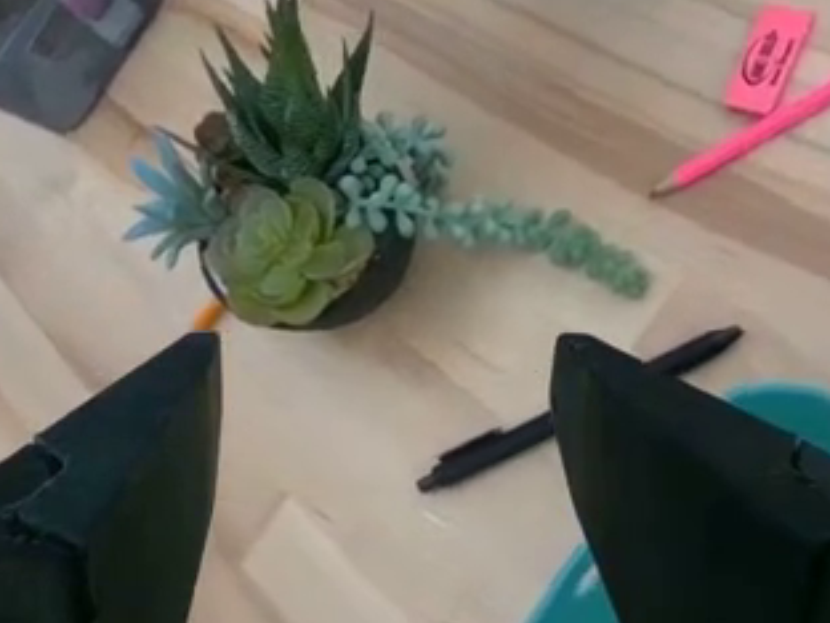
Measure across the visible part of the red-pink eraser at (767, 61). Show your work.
Actual size ≈ 4.8 cm
Edge pixels: (748, 112), (789, 8)
Apparent size = √((789 − 748)² + (112 − 8)²) = 112 px
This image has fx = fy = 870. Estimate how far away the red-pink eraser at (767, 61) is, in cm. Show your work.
Distance from the camera = focal length × actual size / apparent size = 870 × 4.8 / 112 = 37.3 cm
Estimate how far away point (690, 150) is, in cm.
36.6
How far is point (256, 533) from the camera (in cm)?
41.4
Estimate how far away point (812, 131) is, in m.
0.34
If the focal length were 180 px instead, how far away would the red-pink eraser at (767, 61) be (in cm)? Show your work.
Distance from the camera = focal length × actual size / apparent size = 180 × 4.8 / 112 = 7.7 cm
